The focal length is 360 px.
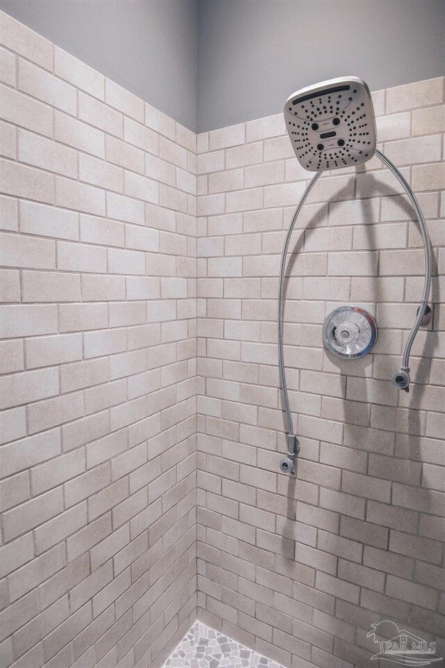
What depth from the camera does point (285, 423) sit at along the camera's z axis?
1.33 meters

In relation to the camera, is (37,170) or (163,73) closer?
(37,170)

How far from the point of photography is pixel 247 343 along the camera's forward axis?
4.53 ft

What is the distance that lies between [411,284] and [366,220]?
0.25 meters

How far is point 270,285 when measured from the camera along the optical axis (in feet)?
4.32

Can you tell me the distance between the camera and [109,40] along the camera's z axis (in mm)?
1047

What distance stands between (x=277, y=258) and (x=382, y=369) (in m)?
0.51

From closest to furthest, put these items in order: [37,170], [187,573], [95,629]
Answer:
[37,170]
[95,629]
[187,573]

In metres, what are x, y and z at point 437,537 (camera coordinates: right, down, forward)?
(0.65, 0.62, 1.10)

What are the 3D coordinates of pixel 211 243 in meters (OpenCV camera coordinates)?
(-0.05, -0.36, 1.43)

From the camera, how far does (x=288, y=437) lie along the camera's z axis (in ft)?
4.32

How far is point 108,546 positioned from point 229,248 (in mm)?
1094

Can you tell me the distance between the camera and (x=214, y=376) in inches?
58.1

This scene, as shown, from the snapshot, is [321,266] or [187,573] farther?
[187,573]

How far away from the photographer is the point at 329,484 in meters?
1.25

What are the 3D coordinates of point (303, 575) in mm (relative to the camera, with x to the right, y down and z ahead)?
(295, 879, 1323)

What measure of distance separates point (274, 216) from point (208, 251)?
30cm

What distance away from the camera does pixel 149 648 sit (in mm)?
1315

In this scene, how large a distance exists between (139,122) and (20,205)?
539 millimetres

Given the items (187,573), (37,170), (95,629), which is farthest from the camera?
(187,573)

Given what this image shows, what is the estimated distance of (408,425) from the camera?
1119 mm

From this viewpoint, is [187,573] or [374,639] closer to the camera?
[374,639]

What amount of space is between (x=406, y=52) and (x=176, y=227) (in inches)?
34.4
